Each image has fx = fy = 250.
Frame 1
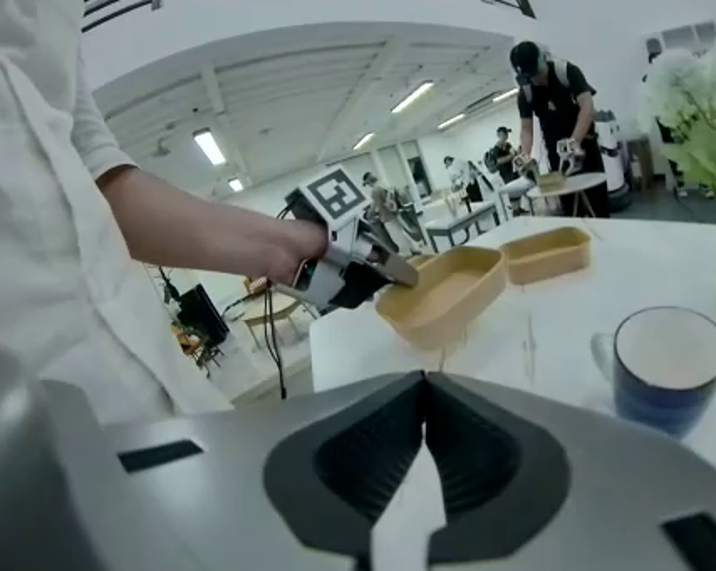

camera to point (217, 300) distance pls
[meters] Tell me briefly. Around 5.31 m.
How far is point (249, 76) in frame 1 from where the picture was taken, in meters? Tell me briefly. 2.12 m.
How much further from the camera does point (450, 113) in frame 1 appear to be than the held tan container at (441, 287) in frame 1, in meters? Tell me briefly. Close to 3.76 m.
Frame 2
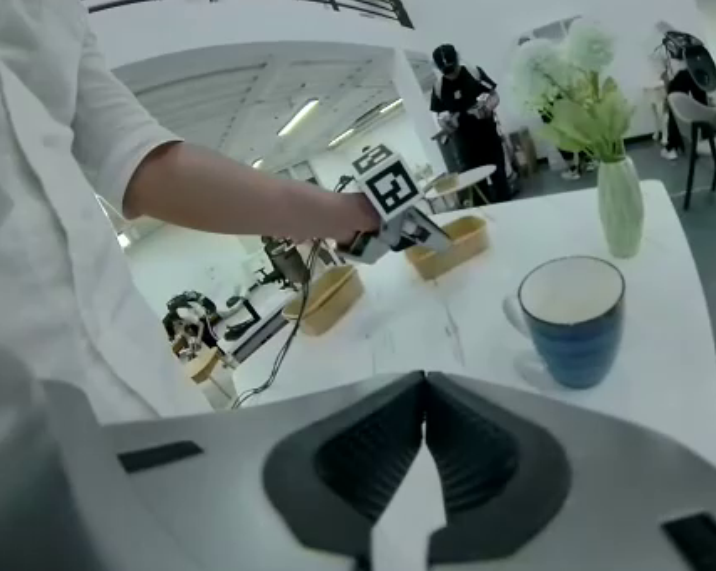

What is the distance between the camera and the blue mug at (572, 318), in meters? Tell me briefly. About 0.12 m.
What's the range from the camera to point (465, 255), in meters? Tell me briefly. About 0.42 m from the camera.
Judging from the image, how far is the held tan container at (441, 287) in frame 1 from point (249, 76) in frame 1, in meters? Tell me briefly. About 3.05 m apart.
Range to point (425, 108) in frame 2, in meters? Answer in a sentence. Its depth is about 2.87 m.
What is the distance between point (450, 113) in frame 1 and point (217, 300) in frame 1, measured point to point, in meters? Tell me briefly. Approximately 6.15 m.
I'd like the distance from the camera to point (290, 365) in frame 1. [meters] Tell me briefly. 2.49 m from the camera.
